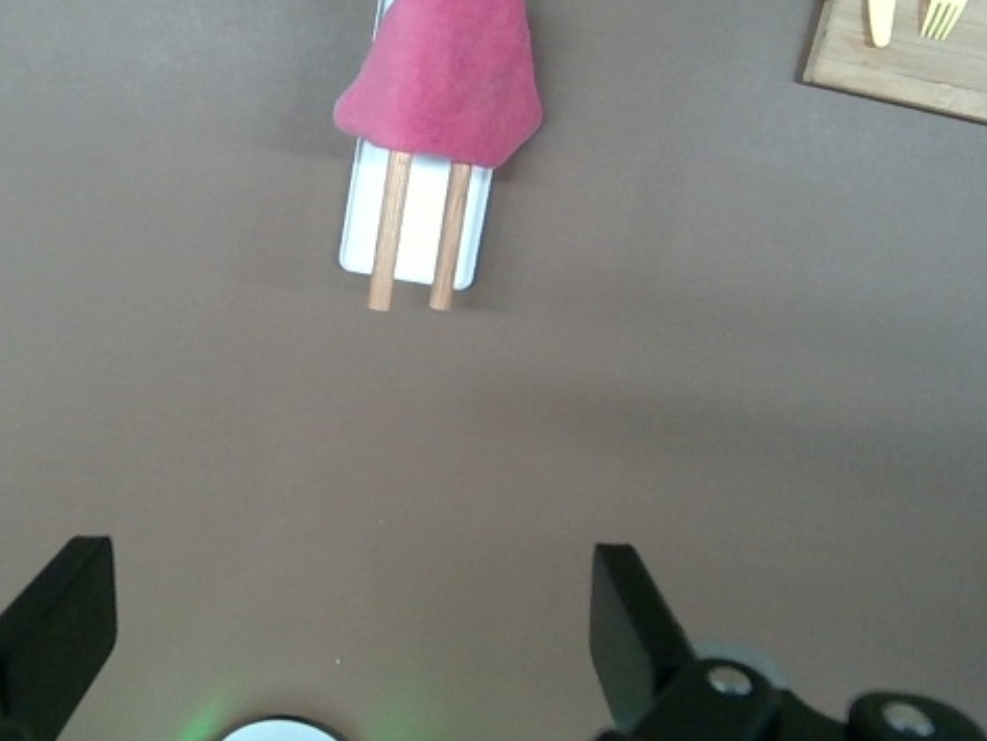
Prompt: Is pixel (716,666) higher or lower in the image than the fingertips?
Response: Pixel (716,666) is lower in the image.

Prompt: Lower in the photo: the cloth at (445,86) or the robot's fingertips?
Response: The robot's fingertips are lower in the photo.

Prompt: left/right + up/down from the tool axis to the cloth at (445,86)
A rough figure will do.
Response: The move is 33 mm to the right and 152 mm up.

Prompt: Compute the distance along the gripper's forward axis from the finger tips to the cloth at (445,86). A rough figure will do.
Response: Around 345 mm to go.

